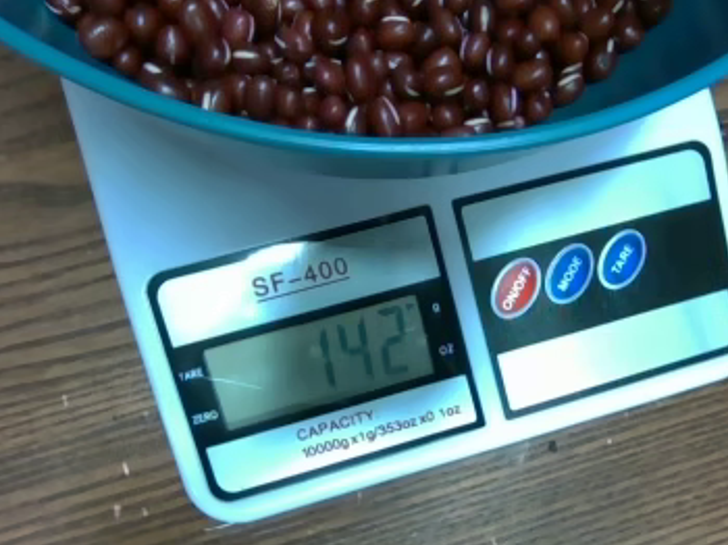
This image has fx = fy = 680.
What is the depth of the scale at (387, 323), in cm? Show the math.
Actual size ≈ 15.1 cm
Edges: (128, 310), (723, 143)
Apparent size = √((723 − 128)² + (310 − 143)²) = 618 px
Distance from the camera = focal length × actual size ÷ apparent size = 680 × 15.1 ÷ 618 = 16.6 cm
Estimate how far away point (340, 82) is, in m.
0.12
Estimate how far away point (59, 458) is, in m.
0.17
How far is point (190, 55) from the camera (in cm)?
11.8
